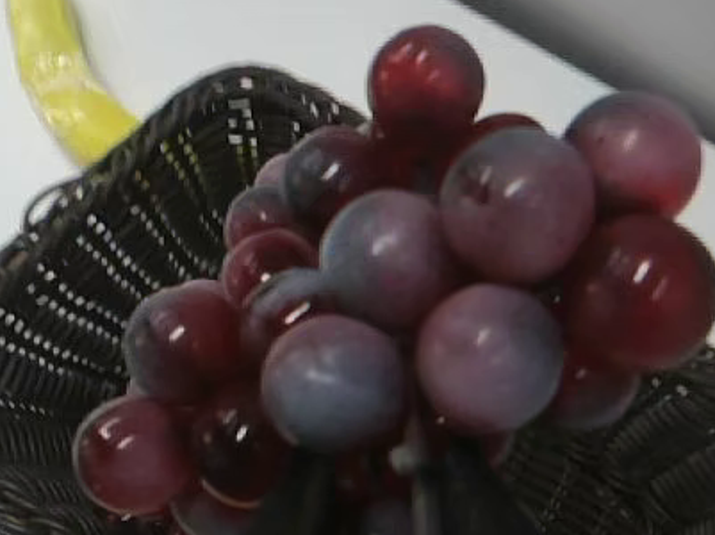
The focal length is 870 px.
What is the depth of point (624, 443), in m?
0.357
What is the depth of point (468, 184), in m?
0.113
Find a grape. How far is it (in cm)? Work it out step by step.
Location: (635, 138)
Edge pixels: (632, 93), (632, 211)
Apparent span = 211 - 93 = 118 px
Physical span ≈ 1.7 cm
Depth = focal length × physical span / apparent span = 870 × 1.7 / 118 = 12.5 cm
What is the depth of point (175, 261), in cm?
38.5
